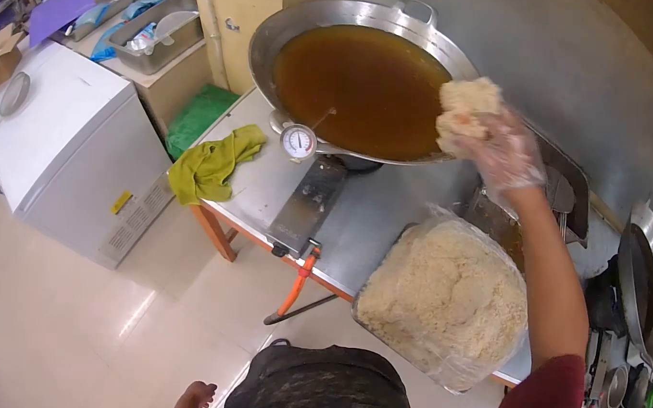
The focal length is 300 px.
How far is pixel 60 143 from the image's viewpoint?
704mm

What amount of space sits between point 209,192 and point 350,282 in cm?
41.0

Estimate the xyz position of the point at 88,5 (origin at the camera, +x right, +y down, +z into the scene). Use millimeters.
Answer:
(-1387, -1186, 1019)

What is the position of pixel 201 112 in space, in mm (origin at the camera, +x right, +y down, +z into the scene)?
(-545, -404, 1181)

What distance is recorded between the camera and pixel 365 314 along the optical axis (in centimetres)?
55.7

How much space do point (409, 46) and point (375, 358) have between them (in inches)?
33.14

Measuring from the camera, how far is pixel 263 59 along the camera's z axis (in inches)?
22.70

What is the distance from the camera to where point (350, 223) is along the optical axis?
0.74 meters

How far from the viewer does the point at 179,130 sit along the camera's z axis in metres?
1.05

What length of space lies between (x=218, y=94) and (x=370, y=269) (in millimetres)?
1178

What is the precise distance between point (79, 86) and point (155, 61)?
366 millimetres

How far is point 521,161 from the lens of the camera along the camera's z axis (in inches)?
11.97

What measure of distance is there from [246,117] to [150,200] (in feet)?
2.58

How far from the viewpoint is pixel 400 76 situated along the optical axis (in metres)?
0.76

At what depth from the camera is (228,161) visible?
709 mm

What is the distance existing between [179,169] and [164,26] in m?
0.87

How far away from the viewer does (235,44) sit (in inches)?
39.51

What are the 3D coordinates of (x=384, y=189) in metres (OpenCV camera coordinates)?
(0.156, -0.038, 0.789)
